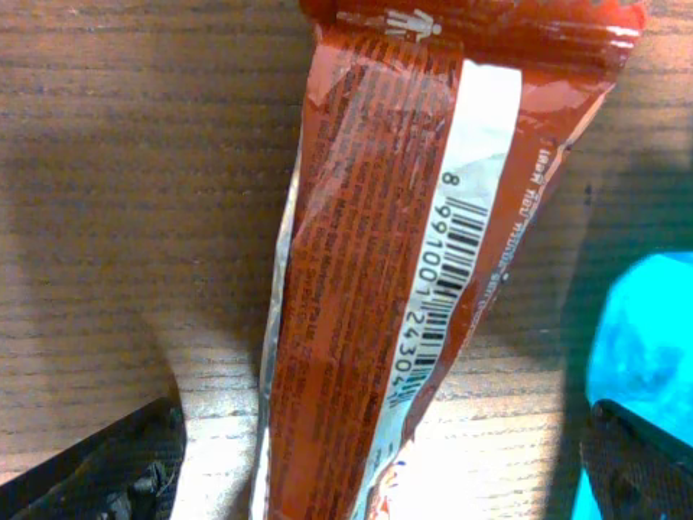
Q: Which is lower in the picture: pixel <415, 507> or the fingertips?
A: In the picture, pixel <415, 507> appears lower than the fingertips.
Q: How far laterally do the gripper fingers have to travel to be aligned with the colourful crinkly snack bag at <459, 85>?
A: Probably 0.012 m right.
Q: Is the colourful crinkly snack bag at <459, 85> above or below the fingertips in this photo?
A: The colourful crinkly snack bag at <459, 85> appears above the fingertips in the photo.
